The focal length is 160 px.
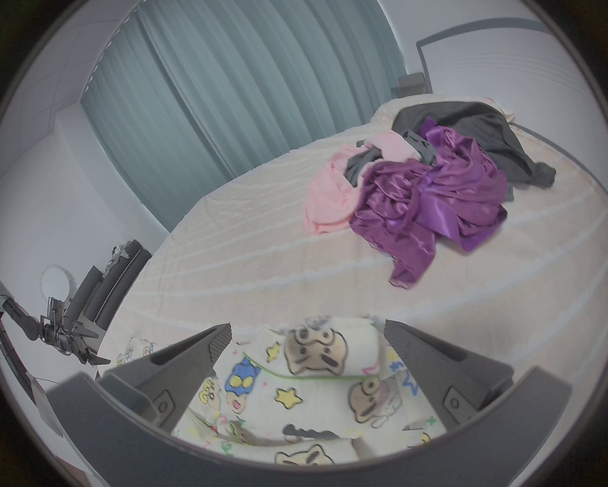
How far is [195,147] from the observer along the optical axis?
4.097ft

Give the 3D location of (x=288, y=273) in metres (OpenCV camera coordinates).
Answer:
(-0.024, 0.046, 0.254)

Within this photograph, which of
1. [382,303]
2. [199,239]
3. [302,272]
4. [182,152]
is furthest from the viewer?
[182,152]

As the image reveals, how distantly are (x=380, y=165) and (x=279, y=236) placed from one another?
0.227 metres

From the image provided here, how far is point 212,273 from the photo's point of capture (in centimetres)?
34.8

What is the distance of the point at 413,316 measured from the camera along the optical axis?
0.460 ft

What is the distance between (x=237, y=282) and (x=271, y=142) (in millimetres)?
1330

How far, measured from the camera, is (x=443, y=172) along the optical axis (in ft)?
0.548

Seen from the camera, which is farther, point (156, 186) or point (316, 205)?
point (156, 186)

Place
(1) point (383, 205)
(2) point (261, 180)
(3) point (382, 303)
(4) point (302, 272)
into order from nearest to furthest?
(3) point (382, 303)
(1) point (383, 205)
(4) point (302, 272)
(2) point (261, 180)

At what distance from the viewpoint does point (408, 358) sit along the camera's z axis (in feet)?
0.203

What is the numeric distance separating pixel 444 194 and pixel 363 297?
6.63 inches

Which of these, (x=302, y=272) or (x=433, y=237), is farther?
(x=302, y=272)

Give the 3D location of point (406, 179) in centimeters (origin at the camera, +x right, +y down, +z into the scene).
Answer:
(13.6, -8.4, 18.6)

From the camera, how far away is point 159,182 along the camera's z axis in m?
1.474

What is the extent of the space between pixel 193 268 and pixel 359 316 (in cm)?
45.4

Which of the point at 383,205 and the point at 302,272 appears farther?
the point at 302,272

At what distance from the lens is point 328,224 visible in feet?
0.919

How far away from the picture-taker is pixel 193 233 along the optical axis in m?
0.647

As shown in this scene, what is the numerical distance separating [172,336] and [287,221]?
1.157 feet

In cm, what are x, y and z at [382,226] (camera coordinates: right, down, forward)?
(10.6, -2.4, 20.9)

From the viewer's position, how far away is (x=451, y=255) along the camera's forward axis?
0.159 metres

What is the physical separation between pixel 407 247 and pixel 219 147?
65.06 inches
